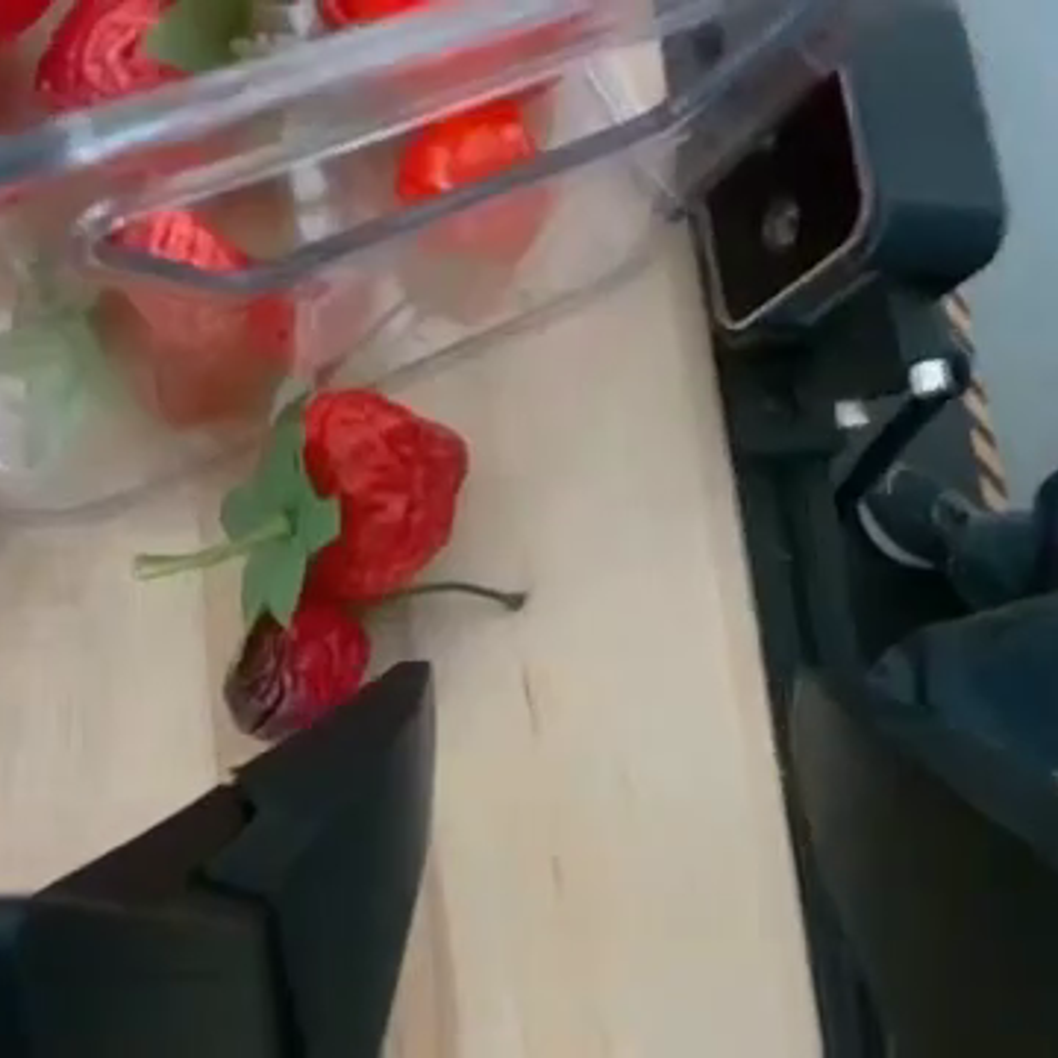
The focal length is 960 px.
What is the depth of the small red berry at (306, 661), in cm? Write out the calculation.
Real size ≈ 2.4 cm
Edges: (226, 701), (363, 633)
Apparent size = √((363 - 226)² + (701 - 633)²) = 153 px
Depth = focal length × real size / apparent size = 960 × 2.4 / 153 = 15.1 cm
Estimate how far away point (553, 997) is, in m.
0.157
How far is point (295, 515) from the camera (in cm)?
13.6
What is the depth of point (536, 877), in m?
0.159
